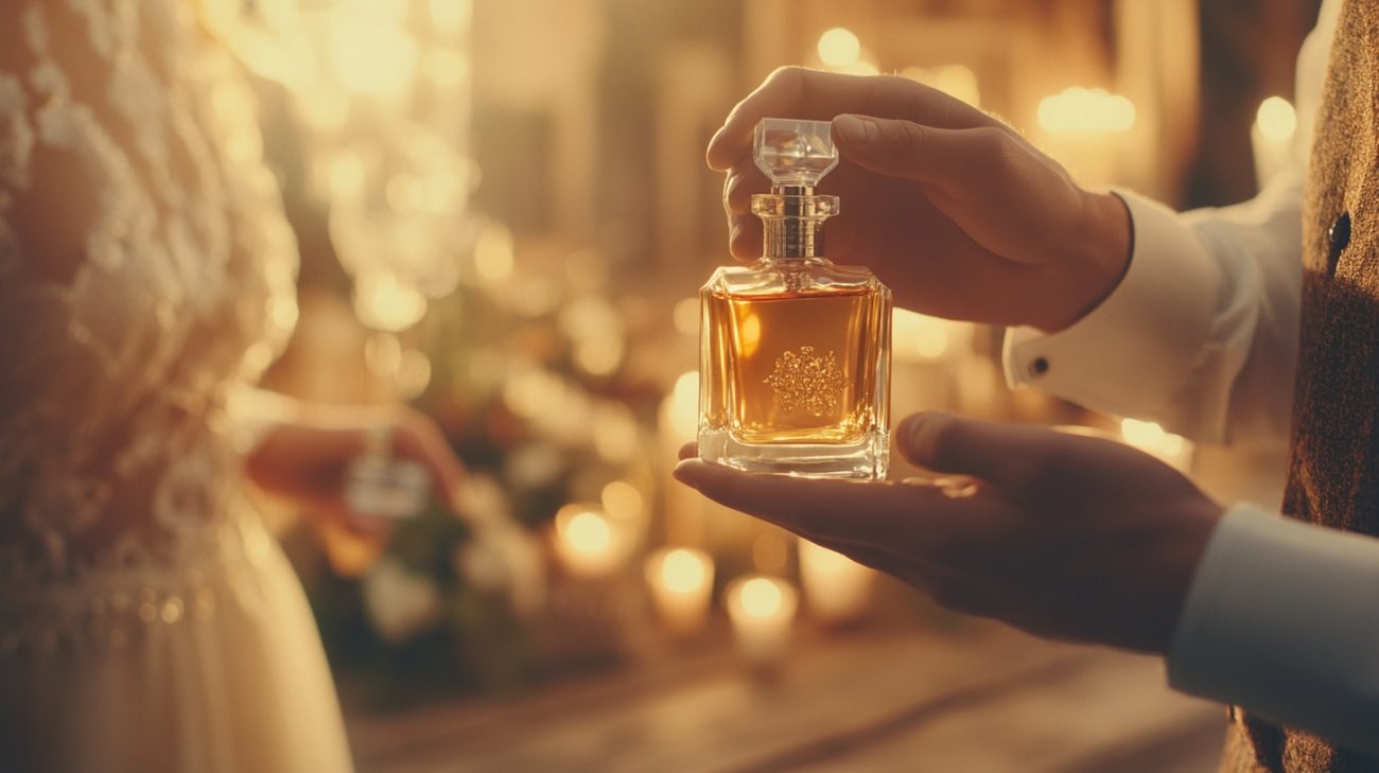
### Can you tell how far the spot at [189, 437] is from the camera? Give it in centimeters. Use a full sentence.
The picture puts the spot at [189, 437] at a depth of 61.5 cm.

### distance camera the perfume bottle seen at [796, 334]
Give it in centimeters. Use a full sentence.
Along the camera's viewing axis, the perfume bottle seen at [796, 334] is 51.5 cm out.

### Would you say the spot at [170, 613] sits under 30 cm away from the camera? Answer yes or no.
No.

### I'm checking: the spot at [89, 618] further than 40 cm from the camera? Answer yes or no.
Yes.

